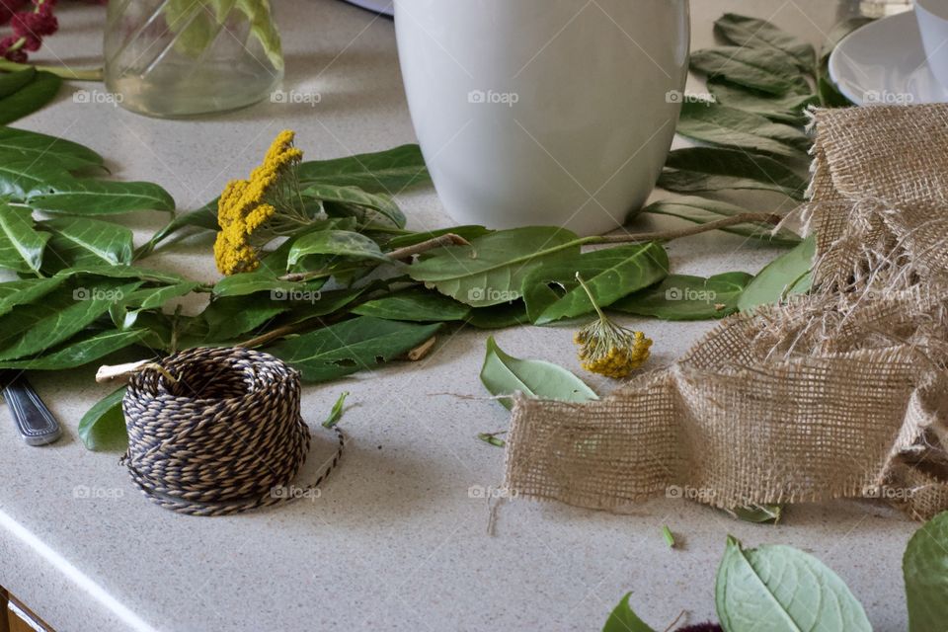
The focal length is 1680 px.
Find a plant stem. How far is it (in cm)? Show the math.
Location: (686, 231)
Opposite edges: (584, 243), (781, 217)
Apparent span = sqrt((781 - 584)^2 + (243 - 217)^2) = 199 px
True span ≈ 8.4 cm
Distance = focal length * true span / apparent span = 1680 * 8.4 / 199 = 70.9 cm
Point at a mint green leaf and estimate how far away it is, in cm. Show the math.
Location: (350, 346)
Opposite edges: (269, 352), (438, 328)
Apparent span = sqrt((438 - 269)^2 + (352 - 328)^2) = 171 px
True span ≈ 6.5 cm
Distance = focal length * true span / apparent span = 1680 * 6.5 / 171 = 63.9 cm
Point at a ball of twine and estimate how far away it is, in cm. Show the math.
Location: (216, 431)
Opposite edges: (125, 425), (343, 440)
Apparent span = sqrt((343 - 125)^2 + (440 - 425)^2) = 219 px
True span ≈ 7.3 cm
Distance = focal length * true span / apparent span = 1680 * 7.3 / 219 = 56.0 cm
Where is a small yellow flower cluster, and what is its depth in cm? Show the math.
Location: (252, 206)
Opposite edges: (220, 272), (289, 130)
Apparent span = sqrt((289 - 220)^2 + (272 - 130)^2) = 158 px
True span ≈ 6.3 cm
Distance = focal length * true span / apparent span = 1680 * 6.3 / 158 = 67.0 cm
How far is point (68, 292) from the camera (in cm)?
66.6
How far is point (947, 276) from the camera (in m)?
0.58
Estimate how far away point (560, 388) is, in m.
0.61
